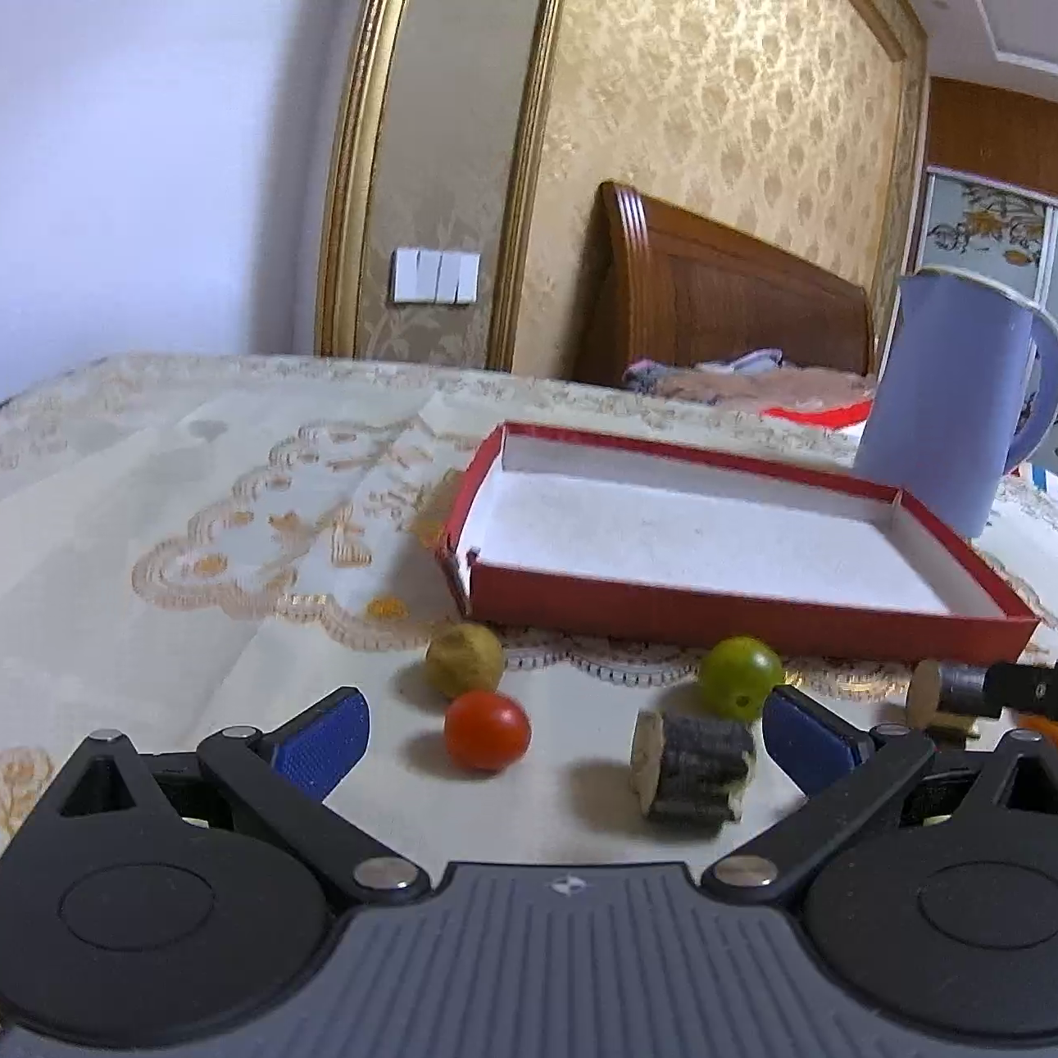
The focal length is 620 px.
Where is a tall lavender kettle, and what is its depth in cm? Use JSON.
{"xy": [950, 409], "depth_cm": 45.6}
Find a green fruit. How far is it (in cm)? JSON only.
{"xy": [739, 678], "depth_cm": 22.1}
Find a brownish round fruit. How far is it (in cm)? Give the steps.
Location: (464, 658)
Endpoints: (425, 666), (504, 651)
Apparent size = sqrt((504 - 425)^2 + (666 - 651)^2) = 80 px
Real size: about 2.9 cm
Distance = focal length * real size / apparent size = 620 * 2.9 / 80 = 22.5 cm
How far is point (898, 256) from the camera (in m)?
2.612
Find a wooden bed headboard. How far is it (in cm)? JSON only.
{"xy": [721, 296], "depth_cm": 152.9}
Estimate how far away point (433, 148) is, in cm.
87.3
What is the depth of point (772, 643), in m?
0.269
